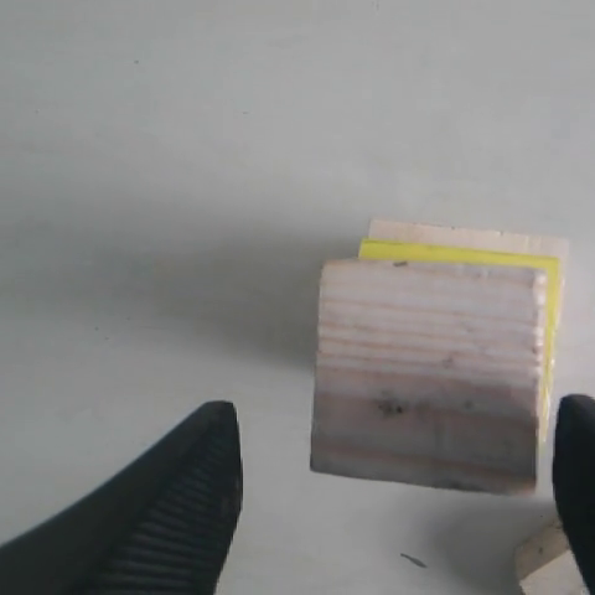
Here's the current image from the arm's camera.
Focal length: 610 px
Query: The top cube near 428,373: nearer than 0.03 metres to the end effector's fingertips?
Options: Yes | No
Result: Yes
